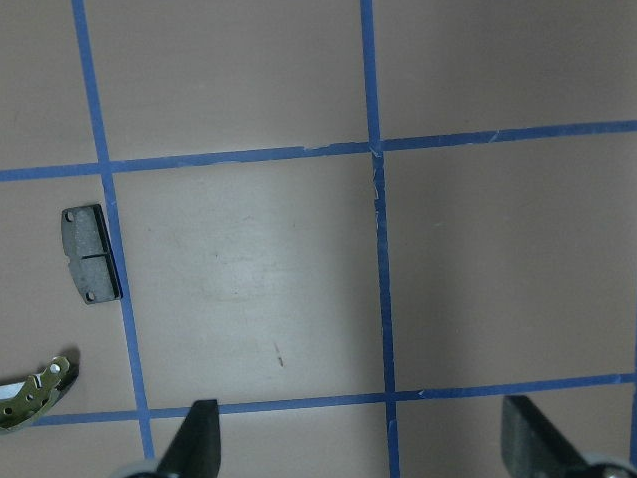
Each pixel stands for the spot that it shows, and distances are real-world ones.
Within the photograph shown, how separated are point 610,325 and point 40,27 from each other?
57.4 centimetres

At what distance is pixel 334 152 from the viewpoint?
0.408 meters

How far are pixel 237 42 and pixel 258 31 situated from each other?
0.020 m

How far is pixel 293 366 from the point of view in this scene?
44.4 cm

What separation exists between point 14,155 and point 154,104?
134mm

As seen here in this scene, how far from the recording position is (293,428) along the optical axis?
455 millimetres

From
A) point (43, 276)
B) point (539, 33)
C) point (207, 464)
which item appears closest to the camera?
point (207, 464)

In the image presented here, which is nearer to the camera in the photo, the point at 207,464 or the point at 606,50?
the point at 207,464

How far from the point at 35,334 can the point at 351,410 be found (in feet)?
1.016

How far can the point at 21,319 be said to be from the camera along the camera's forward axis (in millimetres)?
437

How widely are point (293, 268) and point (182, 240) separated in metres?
0.104

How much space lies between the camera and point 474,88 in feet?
1.304

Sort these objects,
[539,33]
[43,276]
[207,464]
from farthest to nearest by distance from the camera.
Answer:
[43,276], [539,33], [207,464]

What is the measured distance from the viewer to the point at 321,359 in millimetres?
442

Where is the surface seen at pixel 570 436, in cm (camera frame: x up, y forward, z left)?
(-19.6, 45.5, -24.9)

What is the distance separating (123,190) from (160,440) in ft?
0.811

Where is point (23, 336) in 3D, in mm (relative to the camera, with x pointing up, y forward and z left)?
(-92, 440, 279)

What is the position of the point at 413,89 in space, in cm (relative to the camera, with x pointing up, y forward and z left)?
(12.8, 39.8, -8.2)

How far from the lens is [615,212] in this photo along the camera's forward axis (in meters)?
0.416

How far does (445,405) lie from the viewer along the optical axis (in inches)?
17.71

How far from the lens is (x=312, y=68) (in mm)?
396

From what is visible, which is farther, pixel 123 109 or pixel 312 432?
pixel 312 432
